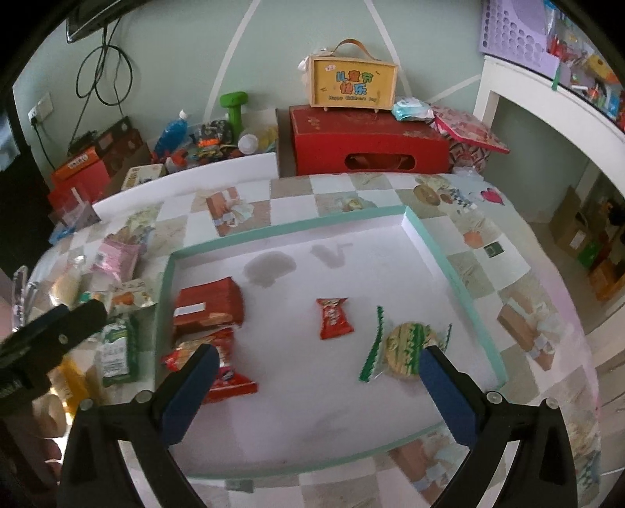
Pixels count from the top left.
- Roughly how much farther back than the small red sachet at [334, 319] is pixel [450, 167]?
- 27.8 centimeters
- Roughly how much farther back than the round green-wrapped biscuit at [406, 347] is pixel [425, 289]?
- 5.8 centimeters
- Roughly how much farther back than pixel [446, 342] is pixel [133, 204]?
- 15.8 centimeters
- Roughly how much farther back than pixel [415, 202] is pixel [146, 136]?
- 17.1 centimeters
